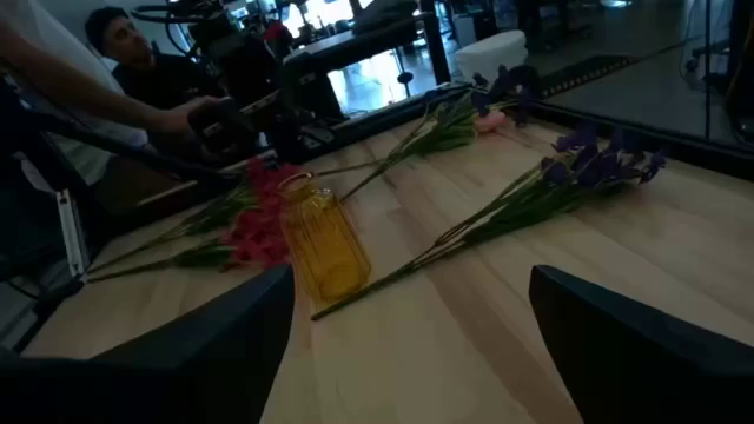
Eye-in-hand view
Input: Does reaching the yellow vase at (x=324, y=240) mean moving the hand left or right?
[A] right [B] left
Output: B
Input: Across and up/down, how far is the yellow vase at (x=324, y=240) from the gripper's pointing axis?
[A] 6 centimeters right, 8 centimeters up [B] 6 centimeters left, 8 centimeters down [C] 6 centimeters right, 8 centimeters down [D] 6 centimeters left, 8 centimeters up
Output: B
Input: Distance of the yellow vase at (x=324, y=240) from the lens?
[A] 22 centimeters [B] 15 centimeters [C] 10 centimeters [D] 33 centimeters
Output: D
